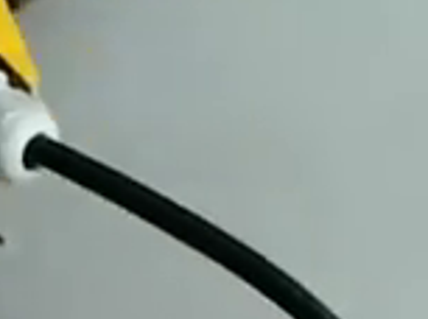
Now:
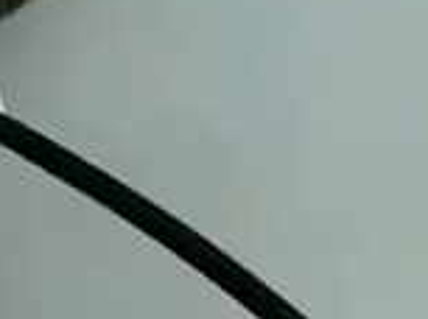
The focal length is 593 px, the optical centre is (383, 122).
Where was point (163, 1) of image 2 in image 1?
out of view
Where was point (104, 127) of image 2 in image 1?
[135, 114]
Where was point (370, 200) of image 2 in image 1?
[411, 184]
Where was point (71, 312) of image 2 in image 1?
[109, 307]
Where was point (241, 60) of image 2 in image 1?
[273, 40]
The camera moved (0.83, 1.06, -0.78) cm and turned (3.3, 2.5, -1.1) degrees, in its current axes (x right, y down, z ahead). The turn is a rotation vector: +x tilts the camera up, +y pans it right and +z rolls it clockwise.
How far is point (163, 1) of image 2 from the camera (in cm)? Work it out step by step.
Match in image 1: out of view, so can't triangulate
Depth ≈ 56.1 cm
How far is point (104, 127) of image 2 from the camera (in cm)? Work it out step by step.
Match in image 1: (135, 114)
Lens distortion: too large to triangulate
Depth ≈ 42.2 cm
